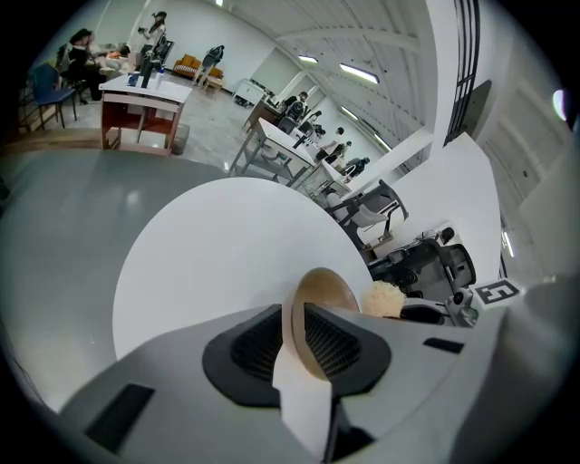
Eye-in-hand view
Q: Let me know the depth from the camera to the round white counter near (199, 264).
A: It's about 12.0 centimetres away.
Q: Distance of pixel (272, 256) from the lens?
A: It's 18.8 centimetres away.
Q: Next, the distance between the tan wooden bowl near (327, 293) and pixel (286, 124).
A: Just about 283.8 centimetres.
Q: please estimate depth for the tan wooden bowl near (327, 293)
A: 16.3 centimetres from the camera.
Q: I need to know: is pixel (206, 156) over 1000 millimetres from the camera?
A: yep
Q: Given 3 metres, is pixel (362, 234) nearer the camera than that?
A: yep
